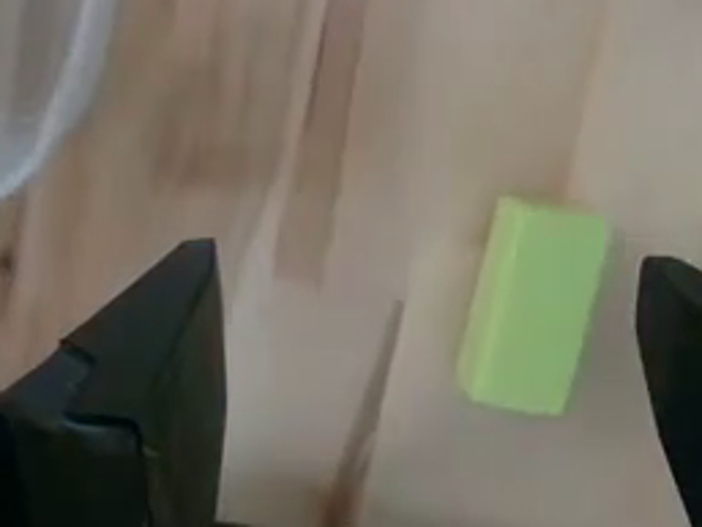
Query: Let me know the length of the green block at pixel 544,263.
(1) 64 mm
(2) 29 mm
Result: (1) 64 mm
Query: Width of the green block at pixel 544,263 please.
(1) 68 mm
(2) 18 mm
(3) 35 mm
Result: (3) 35 mm
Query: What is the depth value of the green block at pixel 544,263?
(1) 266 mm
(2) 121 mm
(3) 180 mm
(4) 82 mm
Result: (1) 266 mm
